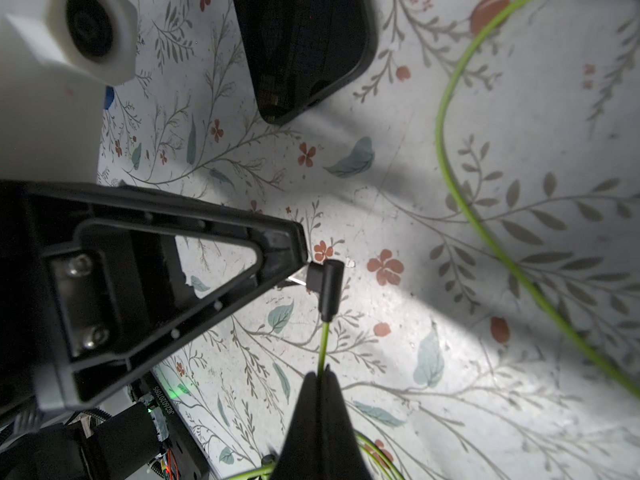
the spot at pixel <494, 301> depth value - 0.099 m
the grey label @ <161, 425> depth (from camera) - 0.316 m
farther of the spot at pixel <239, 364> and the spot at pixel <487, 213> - The spot at pixel <239, 364>
